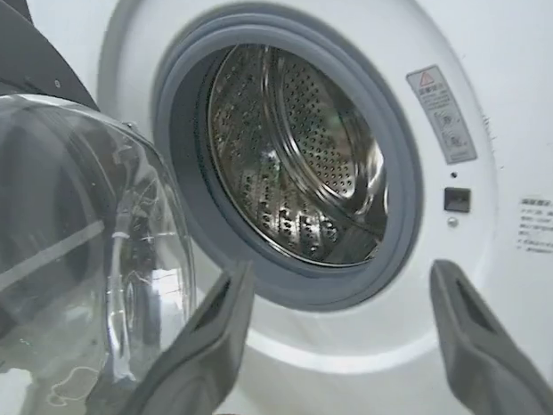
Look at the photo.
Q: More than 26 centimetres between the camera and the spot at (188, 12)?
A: yes
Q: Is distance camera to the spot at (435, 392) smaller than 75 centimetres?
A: yes
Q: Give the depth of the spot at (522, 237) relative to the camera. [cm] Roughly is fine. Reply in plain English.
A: Measured from the camera, the spot at (522, 237) is 32 centimetres away.
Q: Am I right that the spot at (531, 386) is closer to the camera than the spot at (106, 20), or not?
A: yes
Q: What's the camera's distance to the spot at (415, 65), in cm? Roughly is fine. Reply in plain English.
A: Along the camera's viewing axis, the spot at (415, 65) is 34 centimetres out.
